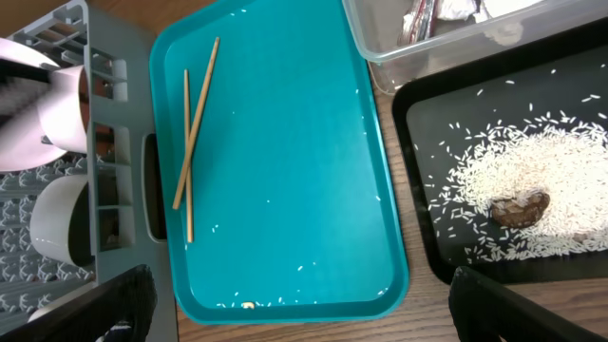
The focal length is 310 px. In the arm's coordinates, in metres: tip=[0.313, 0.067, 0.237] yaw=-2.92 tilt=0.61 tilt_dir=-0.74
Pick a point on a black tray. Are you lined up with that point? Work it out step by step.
Black tray: at (571, 52)
Going straight down, the gripper lands at: (388, 217)
Offset right in the picture ≈ 0.154 m
Offset up in the picture ≈ 0.146 m
Picture right, in the arm's axes = (cos(yaw), sin(yaw)) = (cos(-2.92), sin(-2.92)) = (-0.976, -0.220)
Picture up, in the arm's axes = (-sin(yaw), cos(yaw)) = (0.220, -0.976)
Move = offset right × picture right + offset up × picture up = 0.154 × (-0.976, -0.220) + 0.146 × (0.220, -0.976) = (-0.118, -0.176) m
New position = tip + move = (0.313, 0.067) + (-0.118, -0.176) = (0.195, -0.109) m
Distance to move = √((-0.118)² + (-0.176)²) = 0.212 m
Lined up (within 0.02 m)? 0.212 ≥ 0.02, so no
